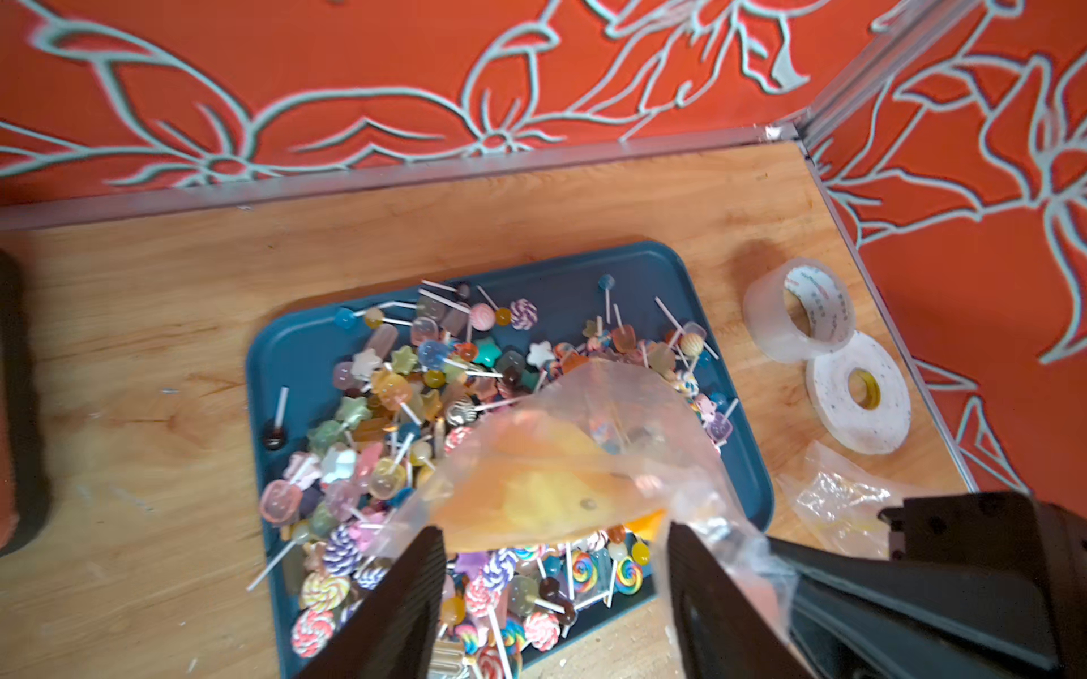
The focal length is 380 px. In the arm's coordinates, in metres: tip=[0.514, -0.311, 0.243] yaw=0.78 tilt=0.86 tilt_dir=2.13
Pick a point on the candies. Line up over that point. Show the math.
Candies: at (411, 411)
Spot straight below the gripper: (481, 502)
Error right in the image: about -0.056 m
Error up in the image: about 0.058 m
Image right, in the arm's axes = (cos(yaw), sin(yaw)) = (cos(0.78), sin(0.78)) = (0.711, 0.703)
Image up, in the arm's axes = (-sin(yaw), cos(yaw)) = (-0.703, 0.711)
Move = error right * image right + error up * image up = -0.056 * (0.711, 0.703) + 0.058 * (-0.703, 0.711) = (-0.081, 0.002) m
Target = tip + move = (0.514, -0.311) + (-0.081, 0.002) = (0.433, -0.309) m
Distance to move = sqrt((-0.081)^2 + 0.002^2) = 0.081 m
Lined up before the move (within 0.02 m)? 0.081 >= 0.02, so no
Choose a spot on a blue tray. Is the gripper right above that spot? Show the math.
Blue tray: at (589, 276)
Spot straight below the gripper: (481, 502)
Error right in the image: about 0.090 m
Error up in the image: about 0.187 m
Image right, in the arm's axes = (cos(yaw), sin(yaw)) = (cos(0.78), sin(0.78)) = (0.711, 0.703)
Image up, in the arm's axes = (-sin(yaw), cos(yaw)) = (-0.703, 0.711)
Move = error right * image right + error up * image up = 0.090 * (0.711, 0.703) + 0.187 * (-0.703, 0.711) = (-0.067, 0.196) m
Target = tip + move = (0.514, -0.311) + (-0.067, 0.196) = (0.447, -0.115) m
Distance to move = sqrt((-0.067)^2 + 0.196^2) = 0.207 m
Lined up (within 0.02 m)? 0.207 >= 0.02, so no
